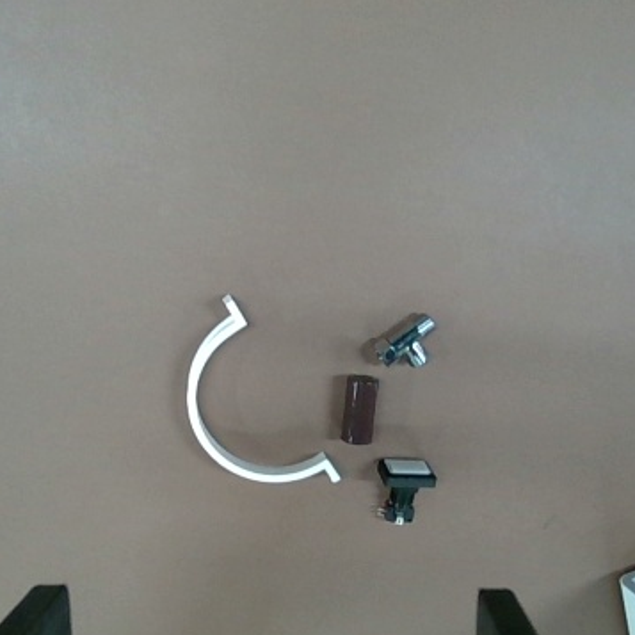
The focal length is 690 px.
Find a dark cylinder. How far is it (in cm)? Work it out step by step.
Position in the image: (360, 395)
Edges: (356, 444), (362, 376)
Size in pixels = sqrt((362 - 356)**2 + (444 - 376)**2) = 68 px
Real size ~ 6.3 cm
Distance from the camera = focal length * real size / size in pixels = 690 * 6.3 / 68 = 63.9 cm
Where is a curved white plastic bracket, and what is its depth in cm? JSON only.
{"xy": [317, 465], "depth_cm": 64.2}
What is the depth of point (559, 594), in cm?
74.8
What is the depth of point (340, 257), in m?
0.623
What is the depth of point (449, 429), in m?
0.680
